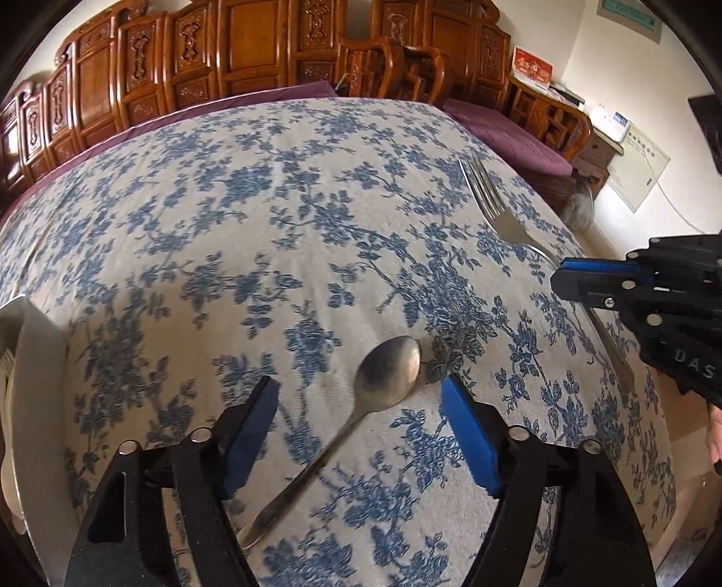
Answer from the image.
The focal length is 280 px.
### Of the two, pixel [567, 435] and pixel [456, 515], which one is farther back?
Pixel [567, 435].

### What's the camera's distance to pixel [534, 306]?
18.9 cm.

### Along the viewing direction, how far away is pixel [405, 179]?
25.8 cm.

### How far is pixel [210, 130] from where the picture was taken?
30.2 cm.

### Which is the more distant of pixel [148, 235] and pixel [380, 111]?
Pixel [380, 111].

